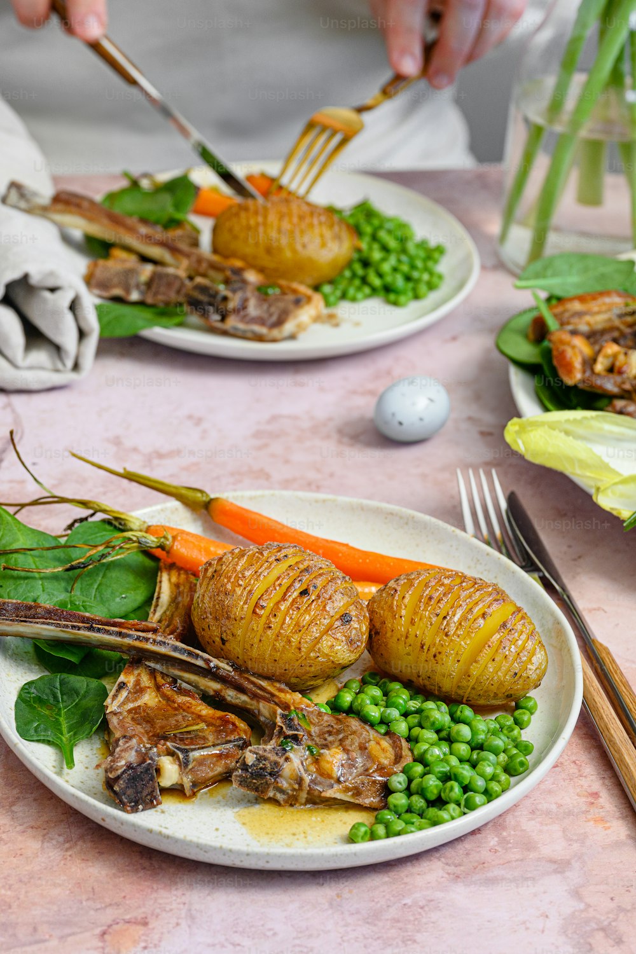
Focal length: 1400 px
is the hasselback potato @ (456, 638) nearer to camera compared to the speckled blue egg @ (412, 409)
Yes.

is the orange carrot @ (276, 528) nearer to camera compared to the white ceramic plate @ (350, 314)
Yes.

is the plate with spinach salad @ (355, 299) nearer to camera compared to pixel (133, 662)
No.

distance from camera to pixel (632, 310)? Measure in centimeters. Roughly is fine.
76 cm.

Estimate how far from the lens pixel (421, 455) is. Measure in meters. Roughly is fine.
0.75 m.

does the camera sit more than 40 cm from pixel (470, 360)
Yes.

